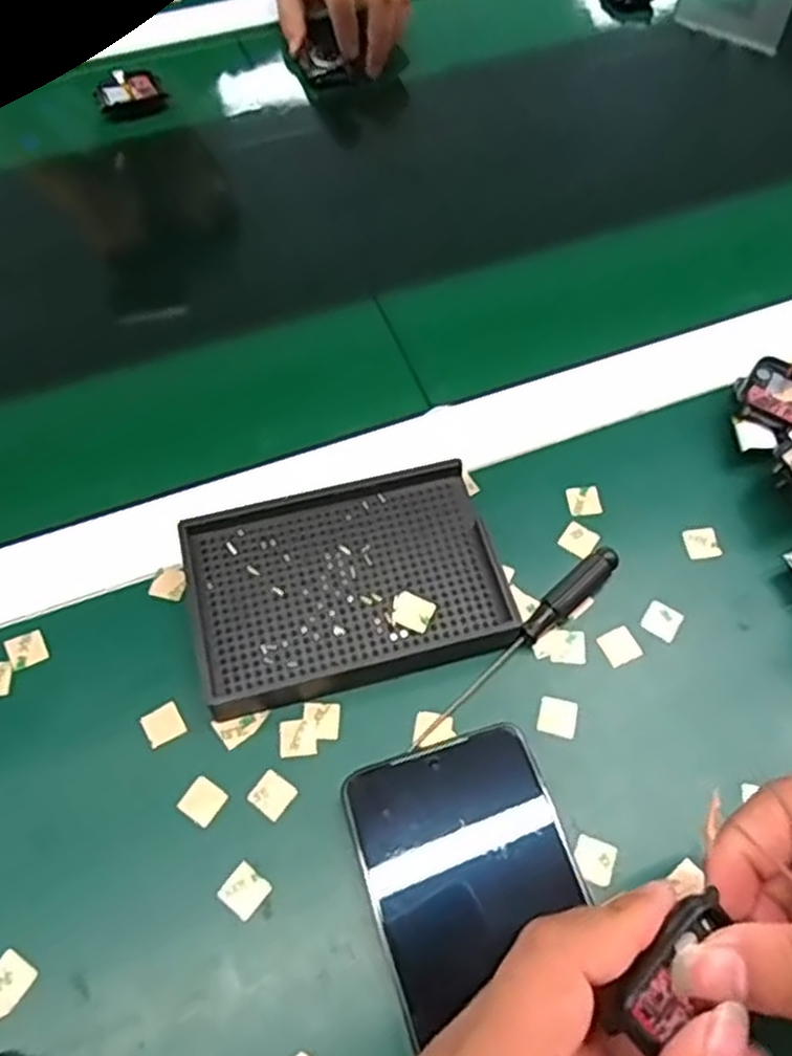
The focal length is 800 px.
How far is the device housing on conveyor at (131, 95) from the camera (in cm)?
57.9
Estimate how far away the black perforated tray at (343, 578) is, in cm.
36.8
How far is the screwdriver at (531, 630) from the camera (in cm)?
35.6
